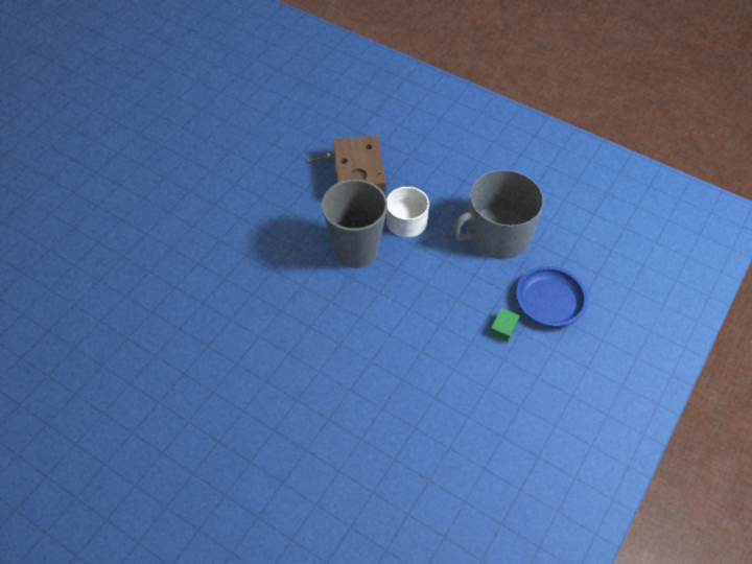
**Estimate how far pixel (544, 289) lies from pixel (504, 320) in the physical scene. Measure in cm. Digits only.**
8.2

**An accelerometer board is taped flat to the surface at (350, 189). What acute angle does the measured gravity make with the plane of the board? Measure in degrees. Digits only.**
7

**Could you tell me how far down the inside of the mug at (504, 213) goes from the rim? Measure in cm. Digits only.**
7.5

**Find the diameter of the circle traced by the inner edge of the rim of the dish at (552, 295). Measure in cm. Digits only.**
8.3

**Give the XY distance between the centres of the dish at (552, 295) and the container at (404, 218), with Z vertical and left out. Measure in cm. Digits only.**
22.9

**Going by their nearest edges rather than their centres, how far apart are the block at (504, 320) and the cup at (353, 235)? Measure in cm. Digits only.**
18.2

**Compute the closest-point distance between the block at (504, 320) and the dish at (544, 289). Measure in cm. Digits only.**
0.9

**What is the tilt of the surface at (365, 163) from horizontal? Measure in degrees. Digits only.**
1

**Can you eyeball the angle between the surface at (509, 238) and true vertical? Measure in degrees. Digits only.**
2

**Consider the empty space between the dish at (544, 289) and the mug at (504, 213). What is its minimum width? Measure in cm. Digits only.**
3.5

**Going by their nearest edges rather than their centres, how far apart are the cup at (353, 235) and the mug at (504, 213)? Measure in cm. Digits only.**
9.3

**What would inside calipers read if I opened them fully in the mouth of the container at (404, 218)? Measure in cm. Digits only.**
5.6

